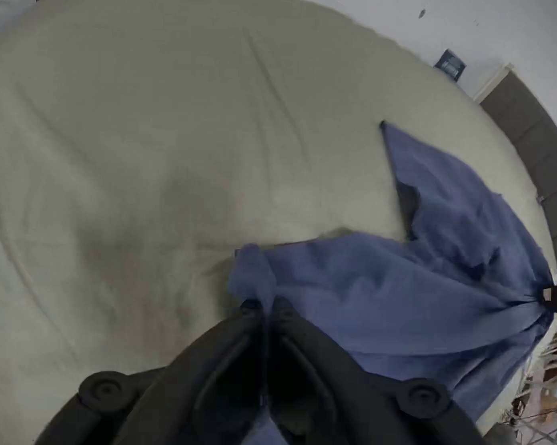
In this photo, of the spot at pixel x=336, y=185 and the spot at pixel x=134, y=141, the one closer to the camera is the spot at pixel x=134, y=141.
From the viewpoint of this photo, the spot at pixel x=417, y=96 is 37 centimeters away.
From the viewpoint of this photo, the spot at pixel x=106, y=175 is 13 centimeters away.
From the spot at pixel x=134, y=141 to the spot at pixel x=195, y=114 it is 6 centimeters.
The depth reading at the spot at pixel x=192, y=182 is 14 centimeters.
